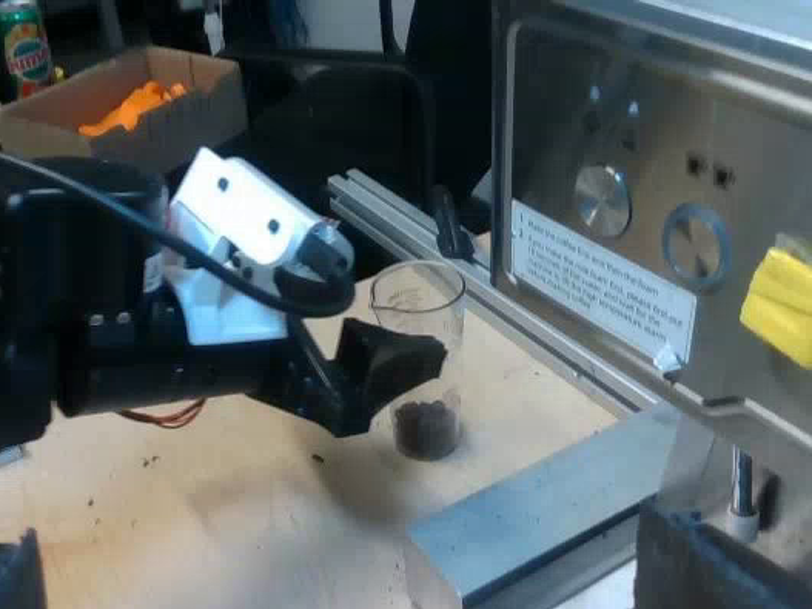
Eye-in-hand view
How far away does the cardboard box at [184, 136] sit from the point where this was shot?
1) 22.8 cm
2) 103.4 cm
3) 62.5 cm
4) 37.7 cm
2
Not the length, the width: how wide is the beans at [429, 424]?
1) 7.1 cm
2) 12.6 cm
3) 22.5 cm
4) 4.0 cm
4
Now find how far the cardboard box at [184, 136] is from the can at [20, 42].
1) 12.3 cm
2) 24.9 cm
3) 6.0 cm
2
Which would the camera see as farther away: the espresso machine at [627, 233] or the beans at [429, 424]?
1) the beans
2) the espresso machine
1
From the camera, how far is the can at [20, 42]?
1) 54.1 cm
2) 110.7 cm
2
